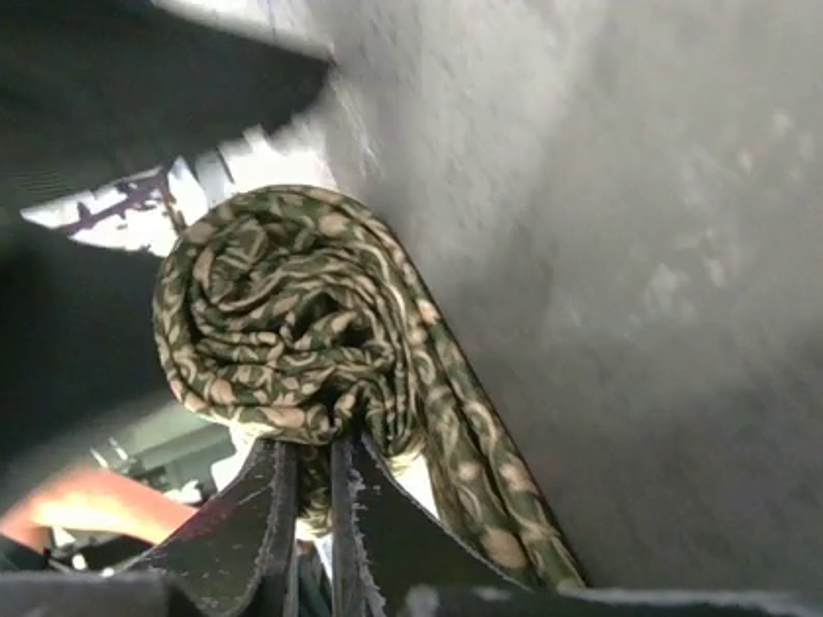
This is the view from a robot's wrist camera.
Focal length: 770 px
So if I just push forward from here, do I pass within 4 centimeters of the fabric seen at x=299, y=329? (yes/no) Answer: Yes.
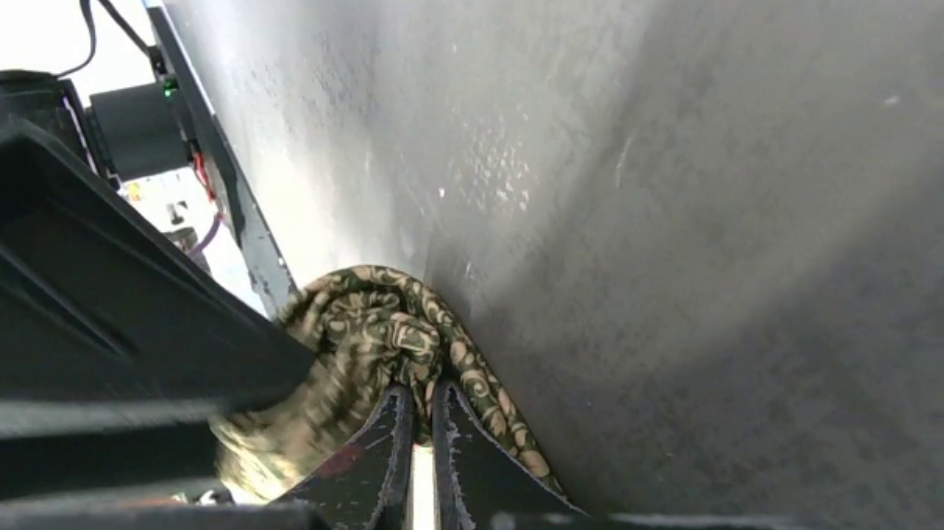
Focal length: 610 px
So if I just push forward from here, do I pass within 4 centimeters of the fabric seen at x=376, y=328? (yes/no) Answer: Yes.
